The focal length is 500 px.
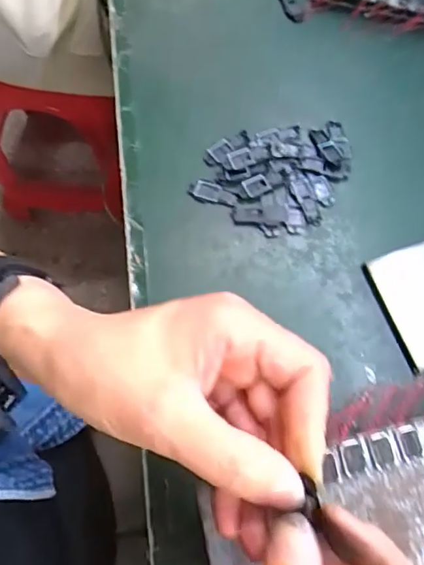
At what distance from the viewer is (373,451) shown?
0.261 meters

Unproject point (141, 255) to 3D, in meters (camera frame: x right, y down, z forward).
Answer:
(-0.050, -0.020, 0.357)

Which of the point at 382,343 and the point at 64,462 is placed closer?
the point at 382,343

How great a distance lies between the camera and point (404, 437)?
0.263 m

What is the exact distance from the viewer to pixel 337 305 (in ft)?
1.115

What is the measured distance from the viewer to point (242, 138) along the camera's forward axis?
1.251 ft

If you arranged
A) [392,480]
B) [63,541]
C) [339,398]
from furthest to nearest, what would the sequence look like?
[63,541] → [339,398] → [392,480]

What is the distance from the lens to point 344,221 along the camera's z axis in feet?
1.196

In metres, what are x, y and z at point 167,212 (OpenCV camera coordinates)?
(-0.032, -0.051, 0.363)

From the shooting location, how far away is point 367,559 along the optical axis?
170 millimetres

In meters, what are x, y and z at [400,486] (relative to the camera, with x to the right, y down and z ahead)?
(0.097, 0.103, 0.257)

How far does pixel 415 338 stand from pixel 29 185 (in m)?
0.871

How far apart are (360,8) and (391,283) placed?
25.0 cm

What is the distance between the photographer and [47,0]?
610mm

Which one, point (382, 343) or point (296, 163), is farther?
point (296, 163)

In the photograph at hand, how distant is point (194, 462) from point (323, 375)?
0.059m

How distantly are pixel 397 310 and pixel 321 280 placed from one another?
5.4 centimetres

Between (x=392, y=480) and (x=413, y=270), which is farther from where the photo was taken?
(x=413, y=270)

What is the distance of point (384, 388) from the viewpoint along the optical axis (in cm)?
31.7

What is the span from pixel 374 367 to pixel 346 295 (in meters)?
0.051

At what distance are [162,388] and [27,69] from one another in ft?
2.135

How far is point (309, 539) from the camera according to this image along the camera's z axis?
17.5 centimetres

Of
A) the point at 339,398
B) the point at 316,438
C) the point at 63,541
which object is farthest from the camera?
the point at 63,541
